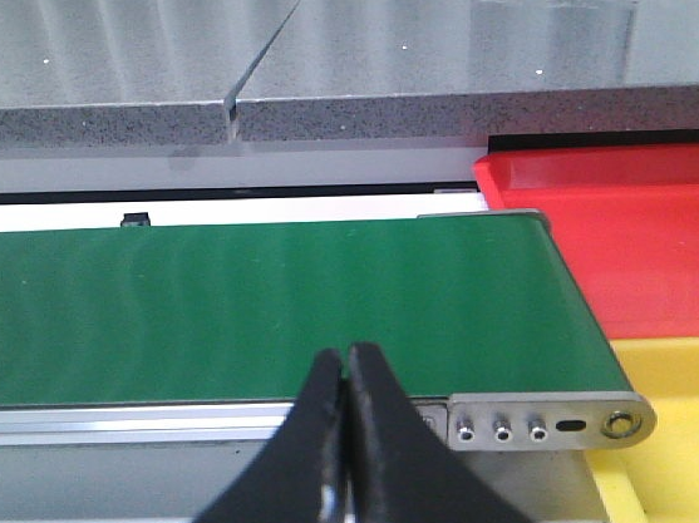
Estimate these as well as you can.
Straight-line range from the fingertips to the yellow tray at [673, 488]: 243 mm.
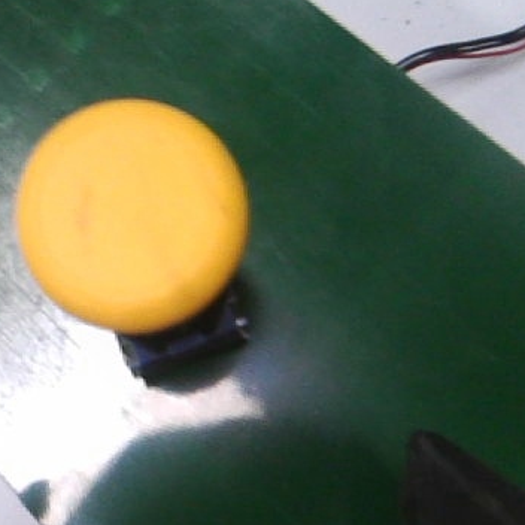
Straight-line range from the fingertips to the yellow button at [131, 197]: 52 mm.
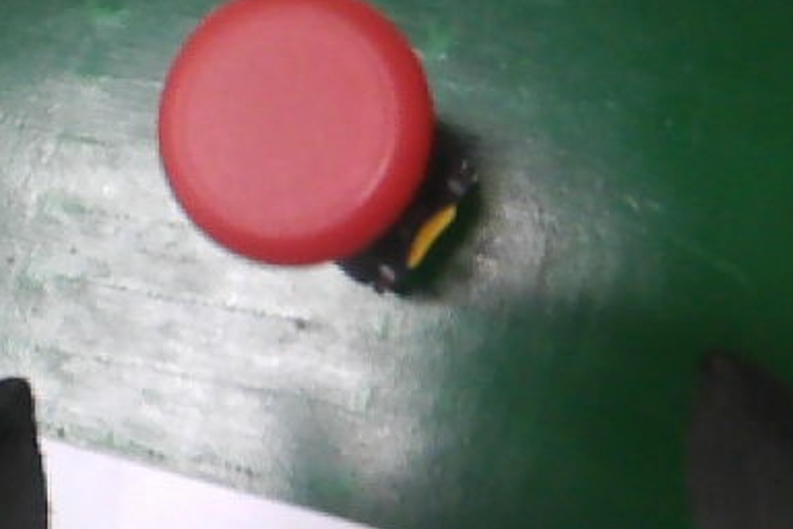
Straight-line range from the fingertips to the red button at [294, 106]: 48 mm.
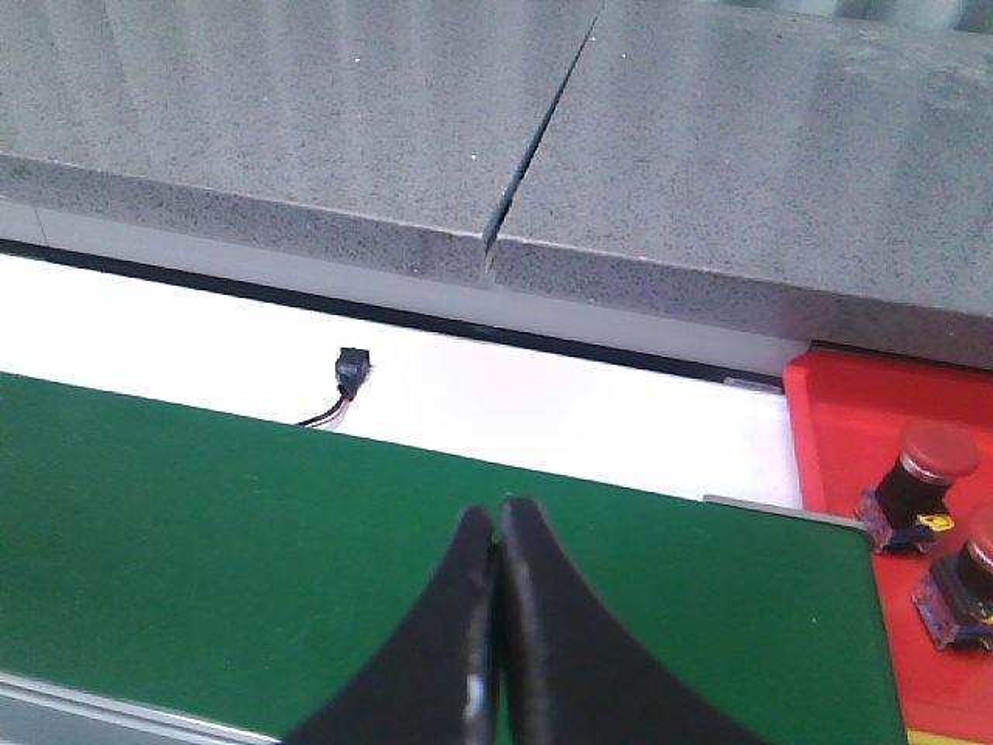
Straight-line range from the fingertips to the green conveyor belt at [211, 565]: 252 mm.
